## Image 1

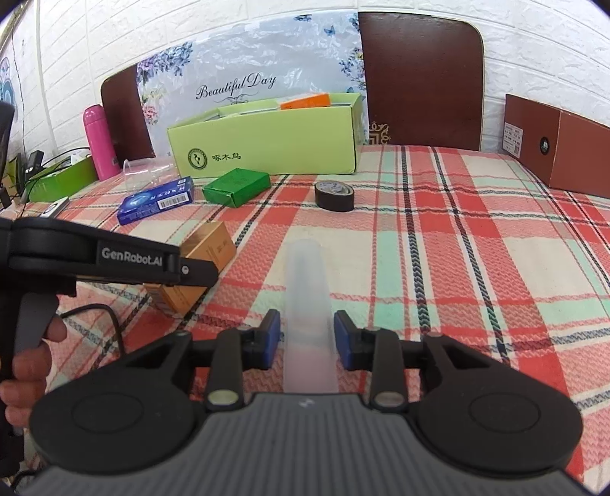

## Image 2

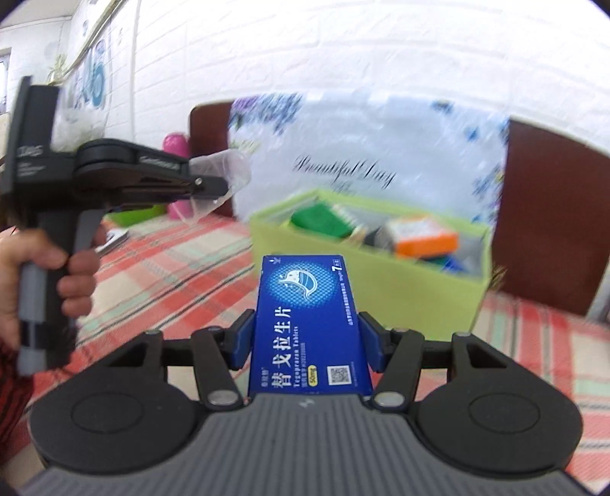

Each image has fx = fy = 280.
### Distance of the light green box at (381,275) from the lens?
254 mm

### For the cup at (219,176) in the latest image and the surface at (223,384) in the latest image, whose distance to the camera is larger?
The cup at (219,176) in the latest image

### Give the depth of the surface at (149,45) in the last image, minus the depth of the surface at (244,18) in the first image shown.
164 mm

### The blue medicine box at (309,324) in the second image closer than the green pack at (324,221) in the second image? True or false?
True

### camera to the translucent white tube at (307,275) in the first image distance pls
175 mm

